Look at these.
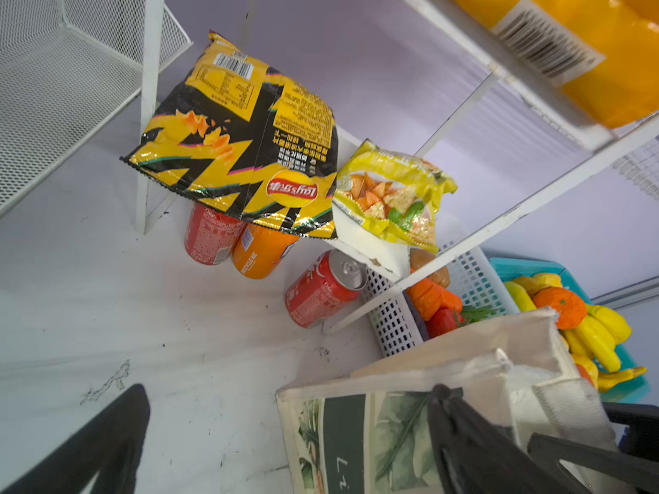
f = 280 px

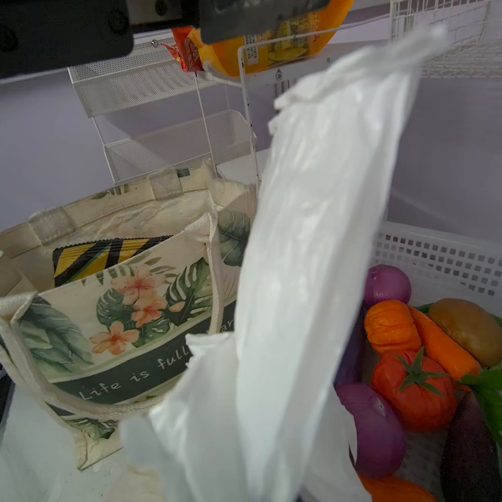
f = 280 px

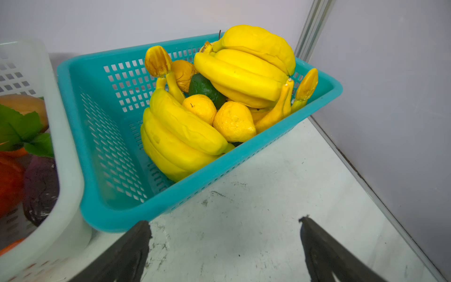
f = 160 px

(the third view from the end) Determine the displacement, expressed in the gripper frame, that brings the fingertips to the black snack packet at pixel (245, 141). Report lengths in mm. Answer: left 40 mm, up 50 mm, forward 217 mm
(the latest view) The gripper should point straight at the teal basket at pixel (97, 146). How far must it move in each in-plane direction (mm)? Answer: left 121 mm, up 10 mm
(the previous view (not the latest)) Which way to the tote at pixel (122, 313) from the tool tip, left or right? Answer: left
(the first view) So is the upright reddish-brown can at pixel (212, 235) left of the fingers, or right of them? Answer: left
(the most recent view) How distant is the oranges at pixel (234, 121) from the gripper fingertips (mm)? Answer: ~130 mm
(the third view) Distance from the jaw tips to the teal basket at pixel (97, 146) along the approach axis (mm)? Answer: ~74 mm
